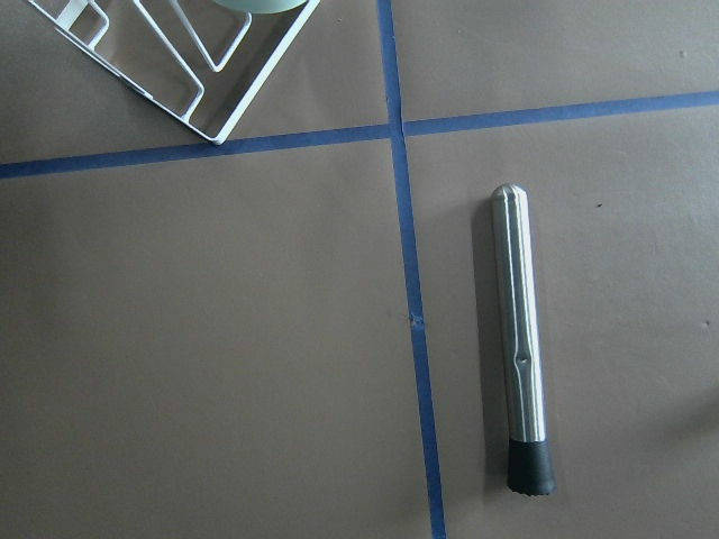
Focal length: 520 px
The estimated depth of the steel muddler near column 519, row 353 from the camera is 35 cm.
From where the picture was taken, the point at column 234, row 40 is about 35 cm away.
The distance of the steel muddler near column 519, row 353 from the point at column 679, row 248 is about 14 cm.
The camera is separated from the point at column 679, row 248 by 37 cm.
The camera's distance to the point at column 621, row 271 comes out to 37 cm.
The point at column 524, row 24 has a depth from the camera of 36 cm.
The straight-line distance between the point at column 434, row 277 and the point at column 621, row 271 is 13 cm.
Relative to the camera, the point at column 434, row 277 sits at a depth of 36 cm.
